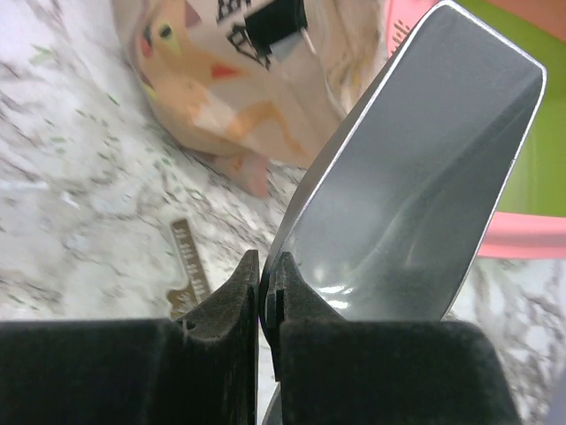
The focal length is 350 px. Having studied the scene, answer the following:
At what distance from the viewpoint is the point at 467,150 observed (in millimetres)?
135

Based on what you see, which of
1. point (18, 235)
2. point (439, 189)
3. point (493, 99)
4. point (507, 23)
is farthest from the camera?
point (507, 23)

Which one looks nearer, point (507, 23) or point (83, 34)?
point (83, 34)

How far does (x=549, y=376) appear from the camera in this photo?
49.0 centimetres

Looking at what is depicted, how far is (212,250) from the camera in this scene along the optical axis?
32.0 cm

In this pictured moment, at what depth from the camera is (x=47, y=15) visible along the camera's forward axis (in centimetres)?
28.3

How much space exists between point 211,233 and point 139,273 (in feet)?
0.230

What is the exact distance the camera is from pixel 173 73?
0.752 ft

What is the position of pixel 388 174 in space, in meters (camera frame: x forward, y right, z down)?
(0.145, 0.043, -0.016)

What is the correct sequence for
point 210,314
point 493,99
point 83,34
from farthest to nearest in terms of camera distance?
point 83,34 → point 493,99 → point 210,314

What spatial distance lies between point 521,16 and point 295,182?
1.020 feet

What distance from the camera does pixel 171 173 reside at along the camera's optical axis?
1.021ft

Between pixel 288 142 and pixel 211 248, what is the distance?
14.2 centimetres

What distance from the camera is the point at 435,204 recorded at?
0.149 metres

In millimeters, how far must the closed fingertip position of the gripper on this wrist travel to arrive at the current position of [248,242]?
187

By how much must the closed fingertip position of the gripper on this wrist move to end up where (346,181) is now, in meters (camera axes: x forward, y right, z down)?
(-0.004, 0.032, -0.032)

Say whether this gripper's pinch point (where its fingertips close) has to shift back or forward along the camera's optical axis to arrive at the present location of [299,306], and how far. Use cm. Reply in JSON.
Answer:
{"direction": "back", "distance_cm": 6.3}

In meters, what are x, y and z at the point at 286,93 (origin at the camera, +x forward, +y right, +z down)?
(0.184, 0.001, -0.064)

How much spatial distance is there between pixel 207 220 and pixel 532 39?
1.461 ft

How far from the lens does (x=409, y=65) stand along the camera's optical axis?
4.44 inches

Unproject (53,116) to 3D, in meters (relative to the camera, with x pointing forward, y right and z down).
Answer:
(0.279, -0.187, -0.079)

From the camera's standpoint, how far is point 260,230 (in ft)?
1.113

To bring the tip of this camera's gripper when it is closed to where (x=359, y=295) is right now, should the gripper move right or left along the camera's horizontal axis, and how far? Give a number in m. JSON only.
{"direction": "right", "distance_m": 0.042}

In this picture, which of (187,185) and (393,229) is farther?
(187,185)

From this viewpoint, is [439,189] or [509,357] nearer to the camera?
[439,189]

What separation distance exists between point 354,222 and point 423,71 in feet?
0.226

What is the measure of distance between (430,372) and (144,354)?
0.086 feet
